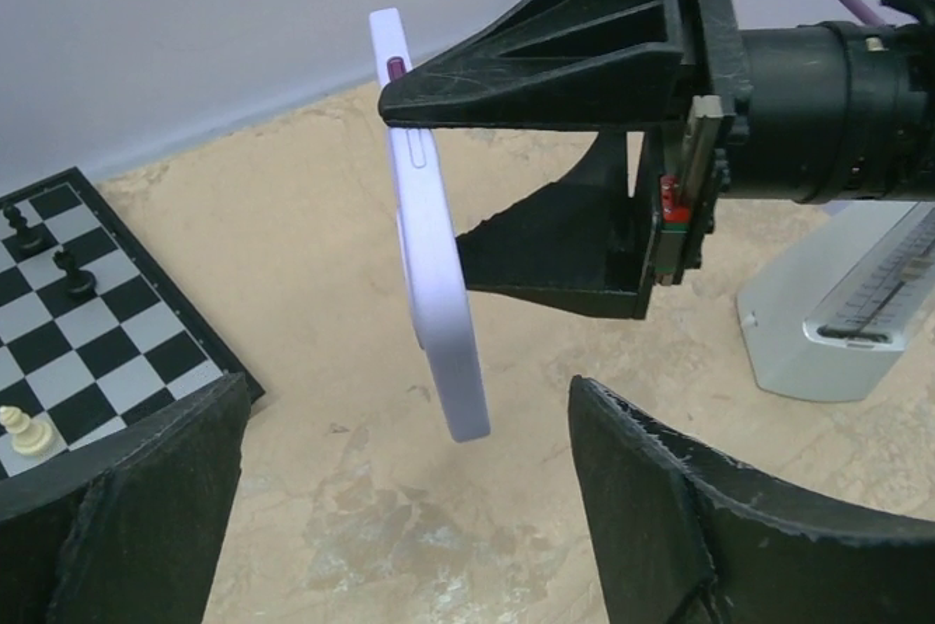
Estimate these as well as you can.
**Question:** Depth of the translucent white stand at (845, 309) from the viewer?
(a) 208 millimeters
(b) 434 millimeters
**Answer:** b

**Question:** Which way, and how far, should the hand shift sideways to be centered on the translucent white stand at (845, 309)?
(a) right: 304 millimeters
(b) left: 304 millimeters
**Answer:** a

